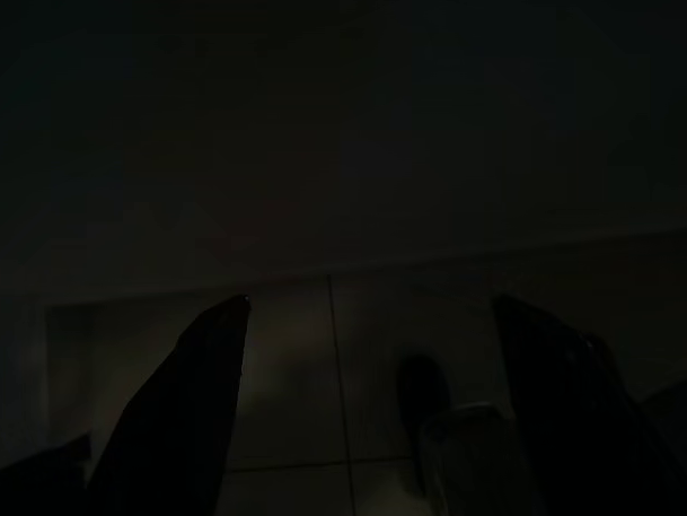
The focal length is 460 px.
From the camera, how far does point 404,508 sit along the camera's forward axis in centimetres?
60.2

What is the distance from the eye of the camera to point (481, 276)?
0.64 m

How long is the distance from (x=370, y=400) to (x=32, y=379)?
42.6 centimetres

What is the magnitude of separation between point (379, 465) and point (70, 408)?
42.2 centimetres

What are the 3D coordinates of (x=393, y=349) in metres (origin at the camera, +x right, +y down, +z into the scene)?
(0.068, 0.125, 0.634)

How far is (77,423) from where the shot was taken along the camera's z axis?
2.035 ft

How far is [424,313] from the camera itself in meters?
0.64

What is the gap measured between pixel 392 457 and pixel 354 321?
187mm

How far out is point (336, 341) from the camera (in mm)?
642

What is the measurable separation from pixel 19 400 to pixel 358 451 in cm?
42.1

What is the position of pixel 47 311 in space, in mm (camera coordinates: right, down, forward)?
(-381, 68, 590)

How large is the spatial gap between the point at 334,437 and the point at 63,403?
0.36 meters

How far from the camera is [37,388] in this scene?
56.8 centimetres

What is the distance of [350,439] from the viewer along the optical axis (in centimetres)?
62.5

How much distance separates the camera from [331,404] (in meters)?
0.63

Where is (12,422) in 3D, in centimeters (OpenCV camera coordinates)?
(-38.3, 19.1, 53.2)

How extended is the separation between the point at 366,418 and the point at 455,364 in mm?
142

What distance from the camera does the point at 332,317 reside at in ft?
2.12
